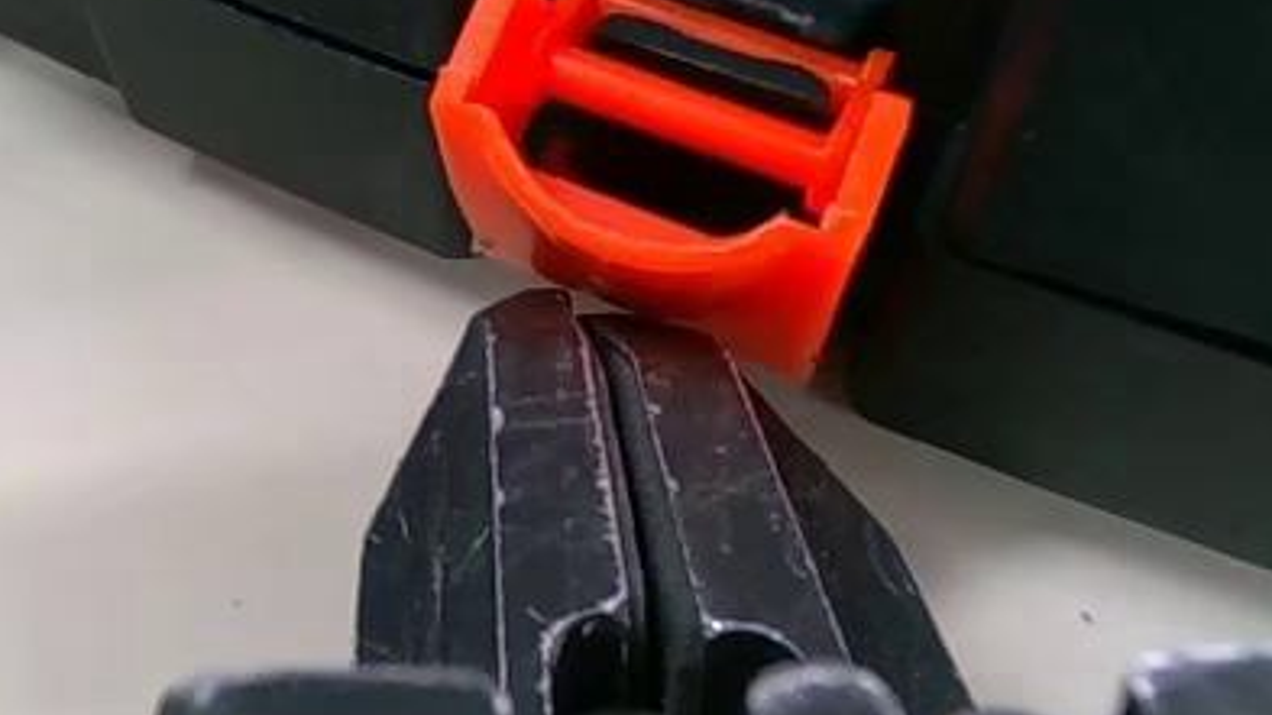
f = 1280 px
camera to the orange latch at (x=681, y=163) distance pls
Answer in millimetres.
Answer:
It's about 85mm away.
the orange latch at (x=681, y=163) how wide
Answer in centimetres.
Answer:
About 2.7cm, judging by the image.
